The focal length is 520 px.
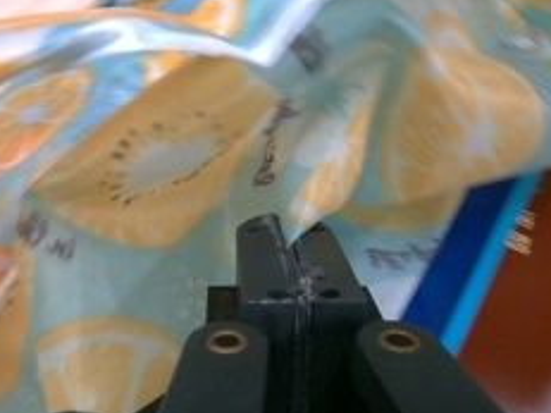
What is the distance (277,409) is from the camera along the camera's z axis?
3.25 inches

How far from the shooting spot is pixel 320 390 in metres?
0.082

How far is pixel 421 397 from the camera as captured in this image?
2.41 inches

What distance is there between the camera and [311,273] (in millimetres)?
90

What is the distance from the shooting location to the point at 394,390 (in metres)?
0.062

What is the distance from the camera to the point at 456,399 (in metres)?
0.061

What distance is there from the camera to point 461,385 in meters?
0.064

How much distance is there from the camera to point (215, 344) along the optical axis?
0.238 feet

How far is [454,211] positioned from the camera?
0.165 meters
